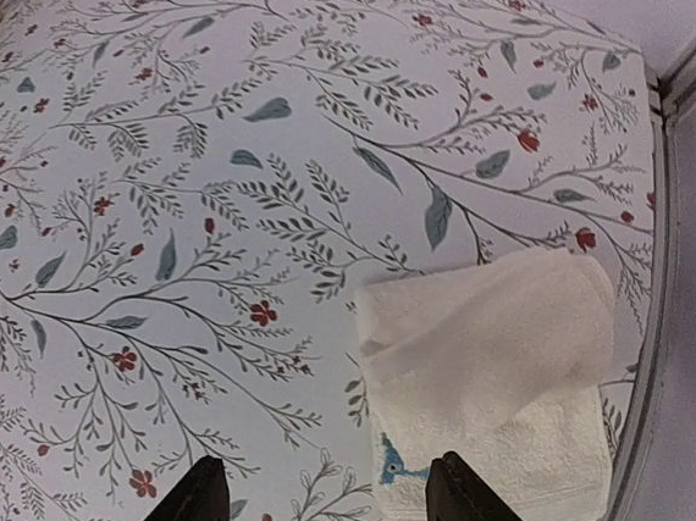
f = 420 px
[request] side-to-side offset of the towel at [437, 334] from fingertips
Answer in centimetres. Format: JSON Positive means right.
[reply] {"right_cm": 4.8}
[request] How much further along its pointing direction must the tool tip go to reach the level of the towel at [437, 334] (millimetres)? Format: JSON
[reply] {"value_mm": 79}
